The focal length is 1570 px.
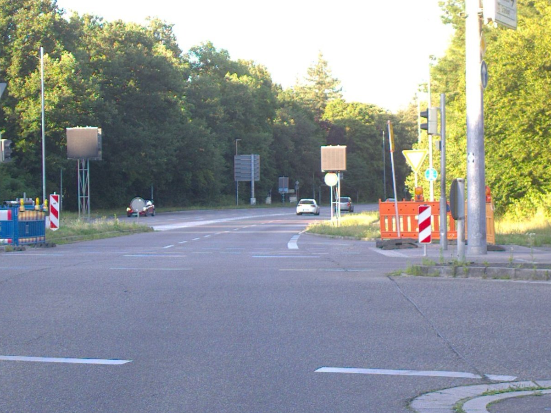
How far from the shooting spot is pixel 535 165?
59500mm

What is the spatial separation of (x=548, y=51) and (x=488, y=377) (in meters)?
50.3

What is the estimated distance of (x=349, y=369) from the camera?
1223cm

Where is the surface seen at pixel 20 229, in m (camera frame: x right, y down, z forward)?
(-6.86, 0.62, 42.11)

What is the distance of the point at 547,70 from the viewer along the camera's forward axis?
5922 cm

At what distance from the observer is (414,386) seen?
11246 millimetres

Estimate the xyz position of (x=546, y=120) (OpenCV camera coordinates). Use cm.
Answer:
(1051, -332, 6142)

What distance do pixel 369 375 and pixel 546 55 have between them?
161 ft

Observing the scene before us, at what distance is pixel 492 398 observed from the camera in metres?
10.8

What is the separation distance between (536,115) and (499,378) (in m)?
47.9

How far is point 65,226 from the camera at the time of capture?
159ft

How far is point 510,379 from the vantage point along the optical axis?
11.6 metres

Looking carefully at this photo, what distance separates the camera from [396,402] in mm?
10478

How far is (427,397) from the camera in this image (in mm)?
10836

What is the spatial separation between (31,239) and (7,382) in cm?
2704

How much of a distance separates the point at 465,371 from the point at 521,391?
86cm

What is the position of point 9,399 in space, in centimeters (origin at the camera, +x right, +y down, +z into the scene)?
(-180, 130, 1063)
